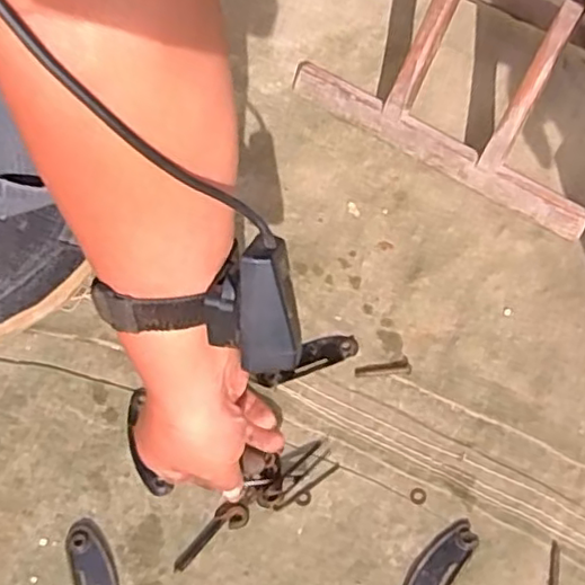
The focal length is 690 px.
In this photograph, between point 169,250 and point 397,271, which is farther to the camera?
point 397,271

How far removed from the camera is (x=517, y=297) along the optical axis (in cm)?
59.9

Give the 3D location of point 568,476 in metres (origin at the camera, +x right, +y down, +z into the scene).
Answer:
(0.212, 0.140, 0.506)

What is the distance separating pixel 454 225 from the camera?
0.65 m

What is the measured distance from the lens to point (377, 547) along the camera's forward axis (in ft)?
1.60

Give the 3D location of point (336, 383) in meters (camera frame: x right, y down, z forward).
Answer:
(0.038, 0.074, 0.556)

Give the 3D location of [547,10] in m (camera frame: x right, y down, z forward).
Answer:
(0.280, -0.307, 0.737)

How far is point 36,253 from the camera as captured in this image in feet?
1.84

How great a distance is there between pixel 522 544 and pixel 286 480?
0.18 metres

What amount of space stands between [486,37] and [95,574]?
2.214ft

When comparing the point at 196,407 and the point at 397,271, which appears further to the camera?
the point at 397,271

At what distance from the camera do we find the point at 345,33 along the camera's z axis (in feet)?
2.54

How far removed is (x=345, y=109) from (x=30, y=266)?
33.6cm

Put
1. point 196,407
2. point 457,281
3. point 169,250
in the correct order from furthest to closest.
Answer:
point 457,281 > point 196,407 > point 169,250

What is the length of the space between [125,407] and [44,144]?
287 millimetres

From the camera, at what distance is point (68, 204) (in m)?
0.33

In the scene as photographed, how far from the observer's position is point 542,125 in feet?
2.32

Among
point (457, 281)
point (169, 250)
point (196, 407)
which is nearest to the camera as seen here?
point (169, 250)

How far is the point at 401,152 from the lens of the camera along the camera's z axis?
68.6 cm

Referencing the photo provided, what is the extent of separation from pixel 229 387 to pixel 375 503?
16.4 centimetres

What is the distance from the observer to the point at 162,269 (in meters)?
0.35

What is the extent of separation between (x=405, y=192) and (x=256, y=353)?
348 millimetres
